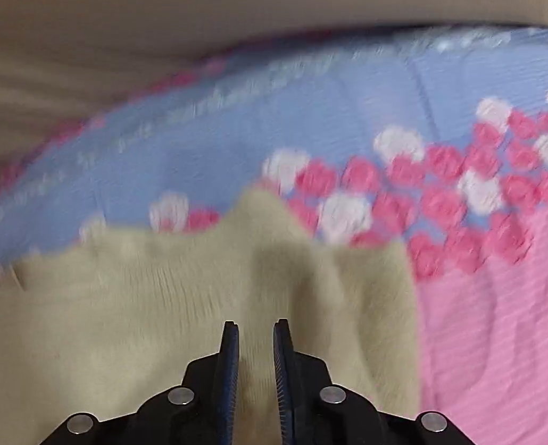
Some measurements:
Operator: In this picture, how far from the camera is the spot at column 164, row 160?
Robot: Depth: 0.295 metres.
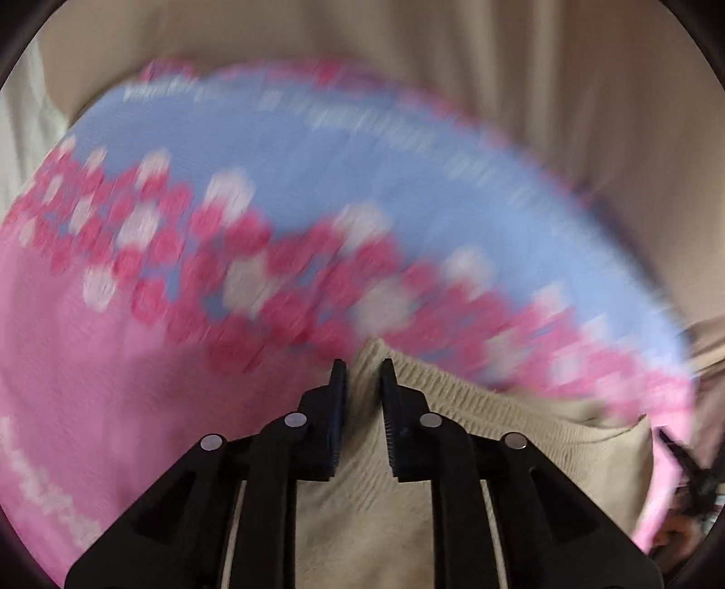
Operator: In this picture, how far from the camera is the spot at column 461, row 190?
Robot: Depth: 0.241 metres.
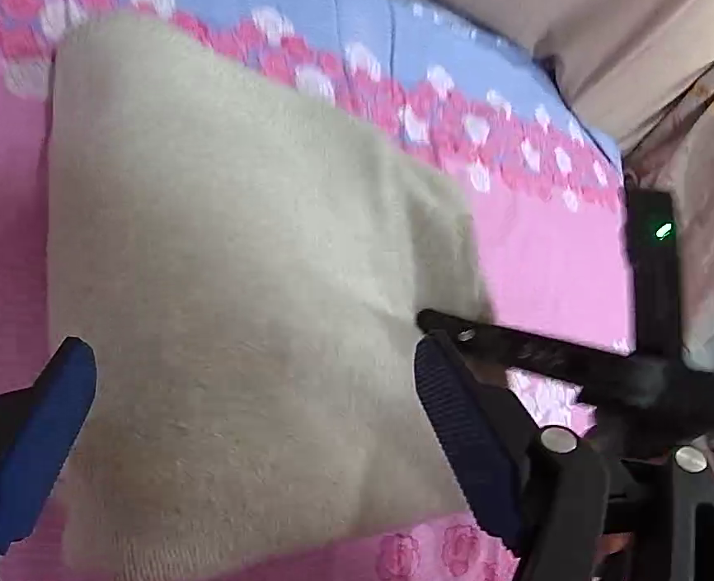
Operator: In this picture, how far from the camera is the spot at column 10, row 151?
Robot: Depth: 0.197 metres.
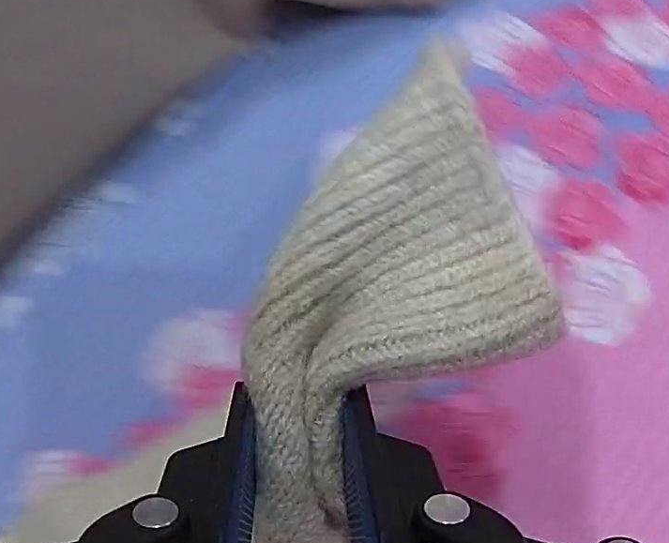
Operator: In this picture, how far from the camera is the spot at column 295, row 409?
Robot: Depth: 0.107 metres.
